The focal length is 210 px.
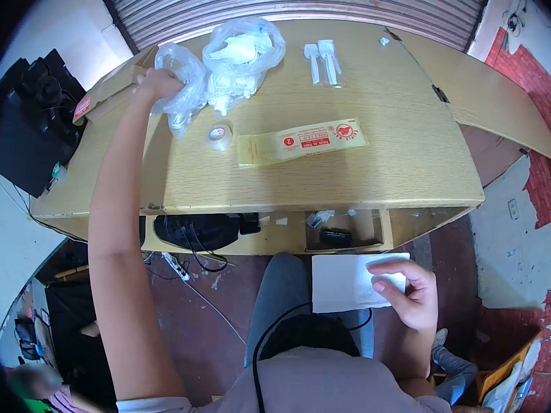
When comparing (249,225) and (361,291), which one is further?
(249,225)

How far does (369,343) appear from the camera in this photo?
17.88 inches

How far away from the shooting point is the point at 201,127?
35.8cm

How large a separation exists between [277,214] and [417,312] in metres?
0.635

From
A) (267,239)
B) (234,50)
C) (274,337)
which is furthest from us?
(267,239)

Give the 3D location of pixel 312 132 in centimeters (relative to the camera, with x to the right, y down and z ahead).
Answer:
(5.5, -11.4, 30.7)

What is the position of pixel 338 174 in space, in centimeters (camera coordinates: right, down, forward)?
(8.9, -4.6, 28.7)

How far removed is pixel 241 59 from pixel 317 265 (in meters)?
0.402

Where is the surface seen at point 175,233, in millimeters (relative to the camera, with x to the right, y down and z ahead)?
(-350, 93, 677)

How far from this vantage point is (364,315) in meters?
0.486

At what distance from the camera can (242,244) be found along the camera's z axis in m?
0.754

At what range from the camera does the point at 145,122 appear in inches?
9.82

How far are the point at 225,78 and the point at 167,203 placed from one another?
0.238 meters

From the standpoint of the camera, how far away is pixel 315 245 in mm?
695

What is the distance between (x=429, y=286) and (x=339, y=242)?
0.503 metres

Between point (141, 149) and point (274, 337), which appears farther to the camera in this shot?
point (274, 337)

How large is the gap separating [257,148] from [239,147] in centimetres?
2.9

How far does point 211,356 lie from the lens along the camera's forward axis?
3.082 feet

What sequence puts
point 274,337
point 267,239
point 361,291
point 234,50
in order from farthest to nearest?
point 267,239, point 274,337, point 234,50, point 361,291

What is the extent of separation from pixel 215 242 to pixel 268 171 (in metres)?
0.484

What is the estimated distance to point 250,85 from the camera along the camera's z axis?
0.345 meters

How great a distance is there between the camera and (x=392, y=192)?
26.9cm

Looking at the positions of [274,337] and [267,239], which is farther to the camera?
[267,239]
